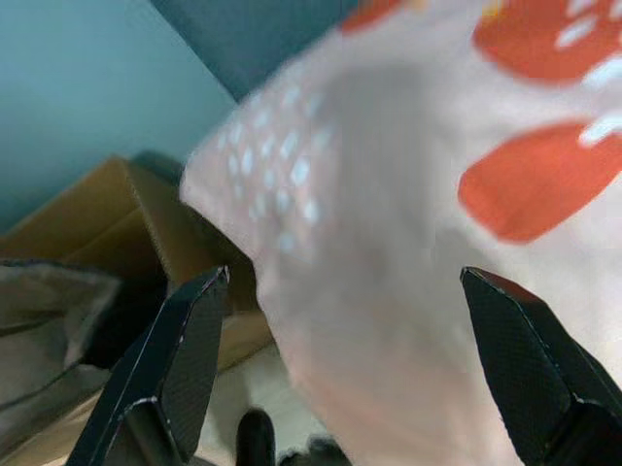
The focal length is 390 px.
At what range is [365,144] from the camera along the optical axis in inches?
7.78

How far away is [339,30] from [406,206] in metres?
0.13

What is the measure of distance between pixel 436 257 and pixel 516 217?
33 millimetres

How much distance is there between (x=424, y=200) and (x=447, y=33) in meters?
0.08

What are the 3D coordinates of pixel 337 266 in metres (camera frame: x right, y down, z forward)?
(0.013, 0.019, 0.197)

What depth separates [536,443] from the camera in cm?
7.7

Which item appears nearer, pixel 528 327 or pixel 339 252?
pixel 528 327

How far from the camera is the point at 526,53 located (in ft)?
0.52

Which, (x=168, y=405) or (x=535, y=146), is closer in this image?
(x=168, y=405)

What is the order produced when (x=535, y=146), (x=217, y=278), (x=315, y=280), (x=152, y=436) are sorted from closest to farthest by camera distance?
1. (x=152, y=436)
2. (x=217, y=278)
3. (x=535, y=146)
4. (x=315, y=280)

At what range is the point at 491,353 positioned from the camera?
9.7 cm

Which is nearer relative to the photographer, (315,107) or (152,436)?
(152,436)

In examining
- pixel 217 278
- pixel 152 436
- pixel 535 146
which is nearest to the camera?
pixel 152 436

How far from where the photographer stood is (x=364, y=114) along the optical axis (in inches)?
7.93

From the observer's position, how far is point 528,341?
0.261 feet

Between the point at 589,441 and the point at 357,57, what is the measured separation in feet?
0.66

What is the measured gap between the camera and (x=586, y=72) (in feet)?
0.48

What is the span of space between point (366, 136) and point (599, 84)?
3.75 inches

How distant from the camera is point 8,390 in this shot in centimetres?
35.4

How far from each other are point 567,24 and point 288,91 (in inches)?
6.07

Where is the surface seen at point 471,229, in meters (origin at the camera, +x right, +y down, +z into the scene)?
(0.064, 0.001, 0.156)

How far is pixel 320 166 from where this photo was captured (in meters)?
0.22

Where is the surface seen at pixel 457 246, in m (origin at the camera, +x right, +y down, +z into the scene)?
(0.058, 0.007, 0.154)
